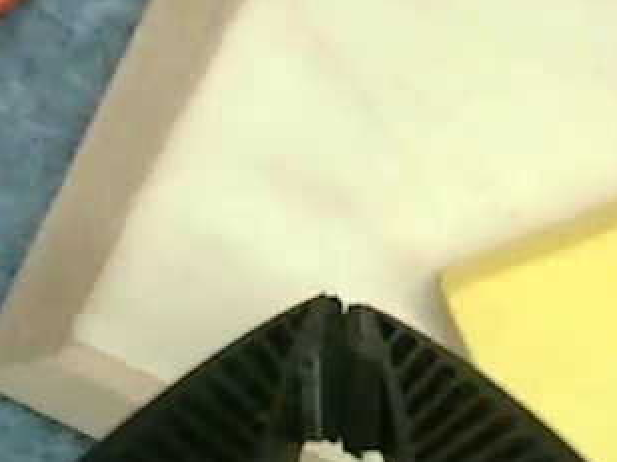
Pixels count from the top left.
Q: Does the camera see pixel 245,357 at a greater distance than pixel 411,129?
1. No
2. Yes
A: 1. No
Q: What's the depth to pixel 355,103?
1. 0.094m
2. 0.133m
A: 2. 0.133m
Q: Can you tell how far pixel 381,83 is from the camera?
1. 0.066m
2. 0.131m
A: 2. 0.131m
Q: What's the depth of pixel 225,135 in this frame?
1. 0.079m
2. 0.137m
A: 2. 0.137m
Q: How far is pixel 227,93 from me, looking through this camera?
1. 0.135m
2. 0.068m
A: 1. 0.135m
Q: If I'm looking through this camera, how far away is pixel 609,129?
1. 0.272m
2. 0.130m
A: 2. 0.130m
